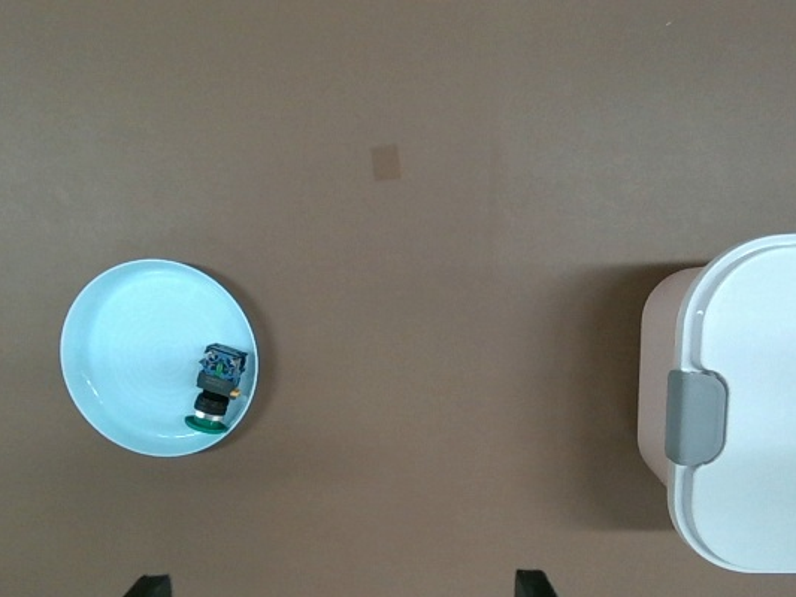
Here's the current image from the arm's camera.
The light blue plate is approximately 183 millimetres in width.
